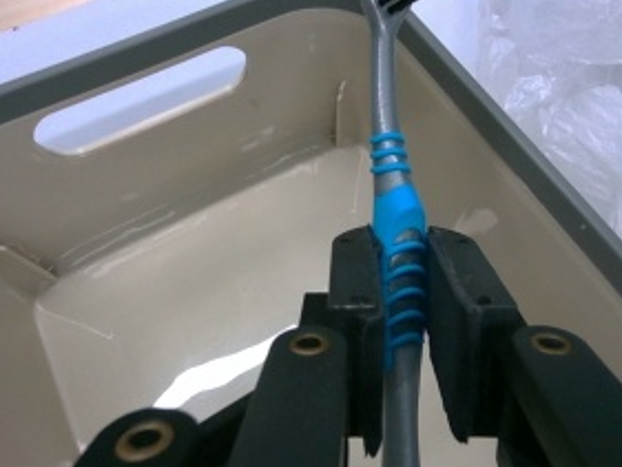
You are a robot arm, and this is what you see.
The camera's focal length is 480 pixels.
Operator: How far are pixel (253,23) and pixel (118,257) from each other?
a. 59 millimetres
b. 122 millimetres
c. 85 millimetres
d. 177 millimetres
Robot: b. 122 millimetres
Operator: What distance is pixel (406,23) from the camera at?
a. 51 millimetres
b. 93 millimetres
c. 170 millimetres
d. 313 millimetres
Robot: c. 170 millimetres
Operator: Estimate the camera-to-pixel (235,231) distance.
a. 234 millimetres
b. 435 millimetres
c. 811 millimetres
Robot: a. 234 millimetres
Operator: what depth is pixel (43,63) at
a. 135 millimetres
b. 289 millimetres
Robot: b. 289 millimetres
